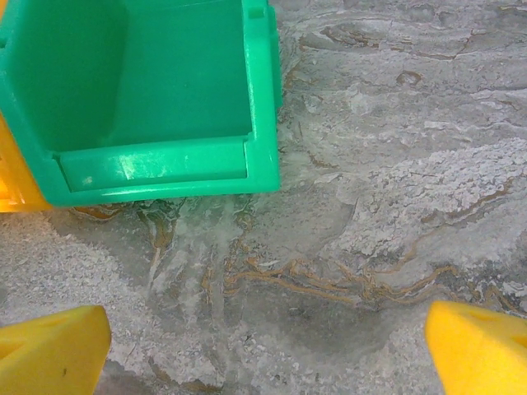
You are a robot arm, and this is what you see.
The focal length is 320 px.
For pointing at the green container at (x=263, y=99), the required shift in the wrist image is up.
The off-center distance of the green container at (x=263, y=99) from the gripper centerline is 0.1cm to the left.
